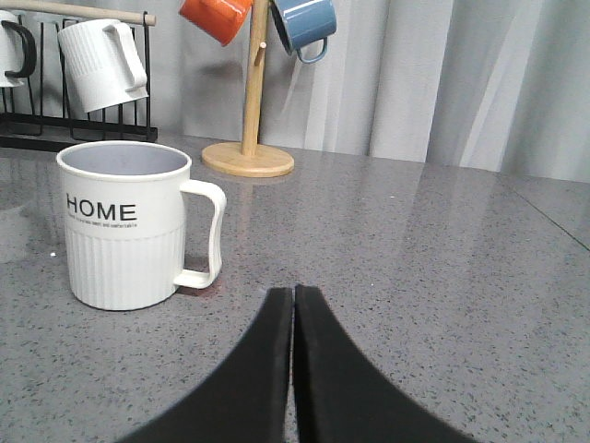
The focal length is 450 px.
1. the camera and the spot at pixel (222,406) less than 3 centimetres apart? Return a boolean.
false
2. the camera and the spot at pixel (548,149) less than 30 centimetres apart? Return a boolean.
false
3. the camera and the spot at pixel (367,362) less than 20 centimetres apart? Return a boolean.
true
